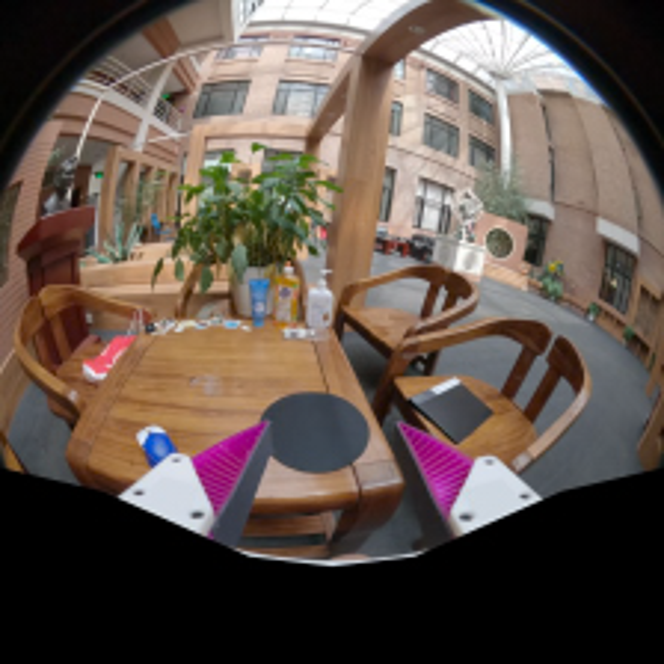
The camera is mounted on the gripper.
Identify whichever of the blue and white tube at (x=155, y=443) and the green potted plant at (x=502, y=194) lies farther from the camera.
green potted plant
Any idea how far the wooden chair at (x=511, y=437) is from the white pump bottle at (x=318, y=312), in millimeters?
821
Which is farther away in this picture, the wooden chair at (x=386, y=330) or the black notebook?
wooden chair
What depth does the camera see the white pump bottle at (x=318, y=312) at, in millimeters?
869
